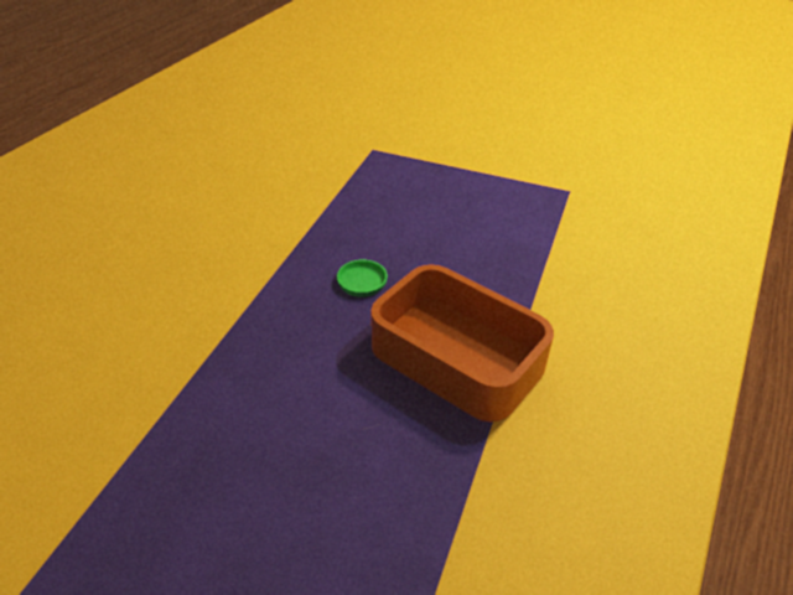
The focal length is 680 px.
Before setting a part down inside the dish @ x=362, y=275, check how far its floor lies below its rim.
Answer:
7 mm
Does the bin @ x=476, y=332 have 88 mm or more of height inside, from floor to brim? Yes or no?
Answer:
no
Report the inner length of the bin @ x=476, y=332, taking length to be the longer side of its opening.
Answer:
143 mm
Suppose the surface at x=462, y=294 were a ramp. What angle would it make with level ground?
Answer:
90°
